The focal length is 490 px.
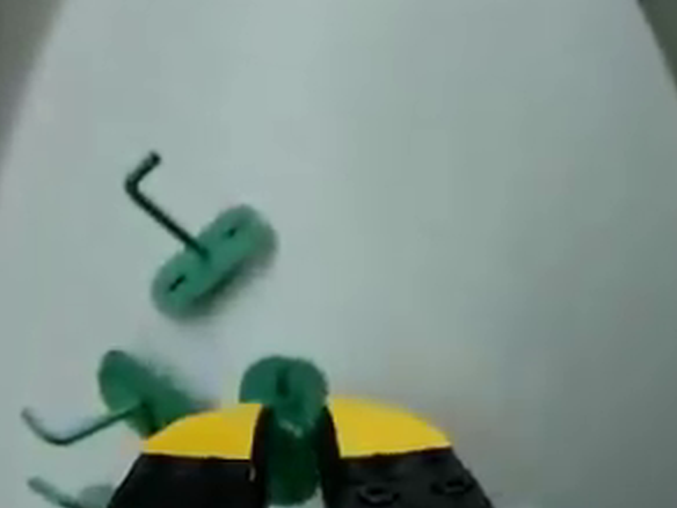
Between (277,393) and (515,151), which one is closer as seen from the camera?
(277,393)

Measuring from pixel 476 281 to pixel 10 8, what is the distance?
31.5 centimetres

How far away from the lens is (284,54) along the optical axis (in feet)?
0.595

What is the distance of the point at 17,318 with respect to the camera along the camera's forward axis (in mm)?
166

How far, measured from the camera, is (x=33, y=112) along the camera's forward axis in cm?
19.9

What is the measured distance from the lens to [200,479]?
0.076 m

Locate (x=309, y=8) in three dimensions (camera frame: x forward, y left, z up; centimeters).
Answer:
(18.7, 1.1, 10.2)

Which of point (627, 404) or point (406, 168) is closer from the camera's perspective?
point (627, 404)

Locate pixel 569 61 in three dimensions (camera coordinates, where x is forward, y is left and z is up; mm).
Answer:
(159, -88, 67)

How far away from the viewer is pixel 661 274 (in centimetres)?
13.2

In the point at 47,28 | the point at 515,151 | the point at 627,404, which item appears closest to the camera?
the point at 627,404

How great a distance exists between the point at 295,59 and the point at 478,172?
0.274 feet

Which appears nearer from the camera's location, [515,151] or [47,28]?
[515,151]

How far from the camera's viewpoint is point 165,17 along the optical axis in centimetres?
20.2

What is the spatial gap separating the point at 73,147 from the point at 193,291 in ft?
0.314

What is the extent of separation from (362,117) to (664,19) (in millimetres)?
154

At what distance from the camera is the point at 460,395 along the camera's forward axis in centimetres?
13.5

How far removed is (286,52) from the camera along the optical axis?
0.181 metres

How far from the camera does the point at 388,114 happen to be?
16.5 centimetres

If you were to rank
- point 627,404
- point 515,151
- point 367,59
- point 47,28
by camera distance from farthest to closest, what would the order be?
point 47,28 → point 367,59 → point 515,151 → point 627,404

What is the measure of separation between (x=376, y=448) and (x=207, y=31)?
18.2 cm

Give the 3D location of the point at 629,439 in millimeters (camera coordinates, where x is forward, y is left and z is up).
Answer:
(120, -86, -58)

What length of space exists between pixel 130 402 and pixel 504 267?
122mm
